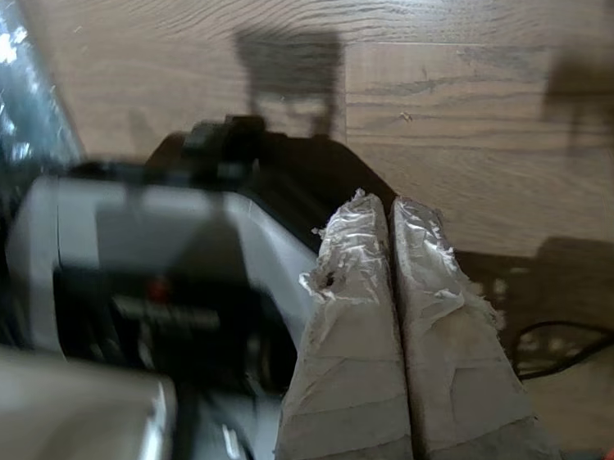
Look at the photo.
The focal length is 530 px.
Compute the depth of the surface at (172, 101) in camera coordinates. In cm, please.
77.2 cm
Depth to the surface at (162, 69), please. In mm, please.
753 mm
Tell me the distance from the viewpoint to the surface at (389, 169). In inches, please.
28.3 in
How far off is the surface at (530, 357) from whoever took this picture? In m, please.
0.798 m
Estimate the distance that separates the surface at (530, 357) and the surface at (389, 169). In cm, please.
37.7 cm
